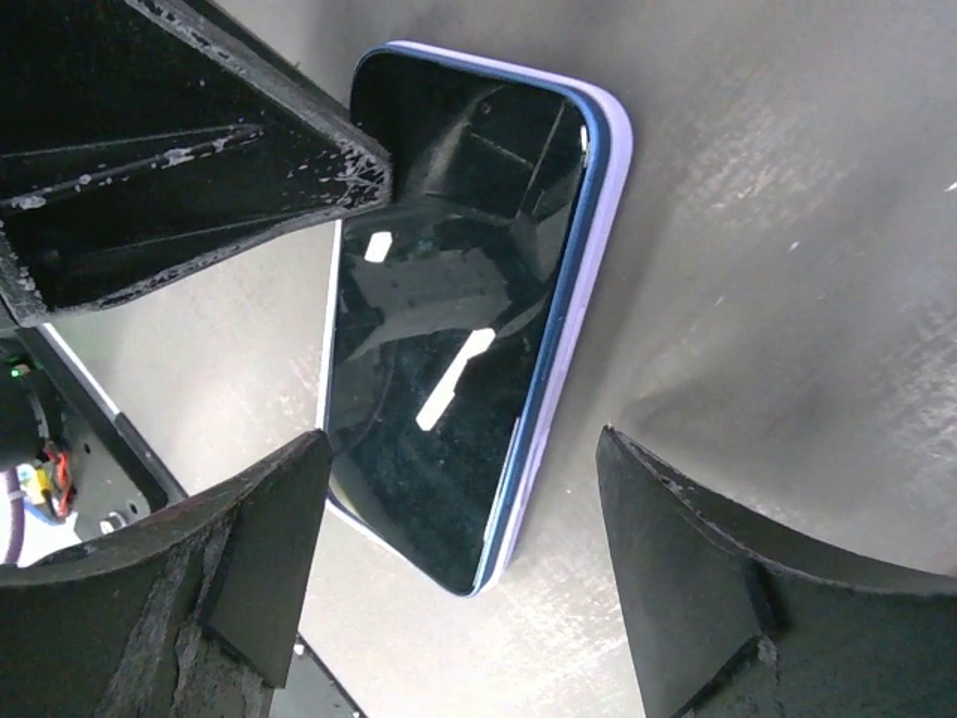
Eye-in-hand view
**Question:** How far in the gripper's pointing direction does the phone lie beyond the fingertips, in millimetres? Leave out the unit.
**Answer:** 31

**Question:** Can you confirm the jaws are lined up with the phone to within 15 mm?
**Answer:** No

